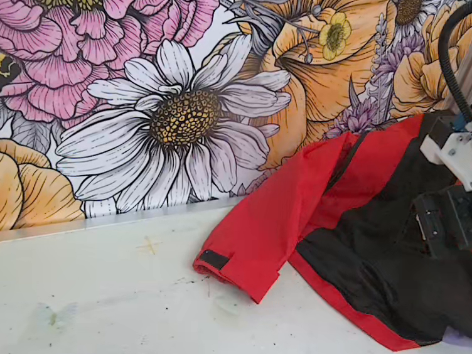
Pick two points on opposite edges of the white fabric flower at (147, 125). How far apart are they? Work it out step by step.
Physical size ≈ 30.8 cm
Endpoints: (65, 135), (278, 111)
Apparent size = √((278 - 65)² + (135 - 111)²) = 214 px
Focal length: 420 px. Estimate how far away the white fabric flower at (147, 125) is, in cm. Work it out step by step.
Distance from the camera = focal length · physical size / apparent size = 420 · 30.8 / 214 = 60.4 cm
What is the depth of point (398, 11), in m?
0.68
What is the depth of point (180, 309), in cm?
50.0
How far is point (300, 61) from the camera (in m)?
0.64
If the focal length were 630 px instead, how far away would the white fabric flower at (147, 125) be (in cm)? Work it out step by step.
Distance from the camera = focal length · physical size / apparent size = 630 · 30.8 / 214 = 90.7 cm
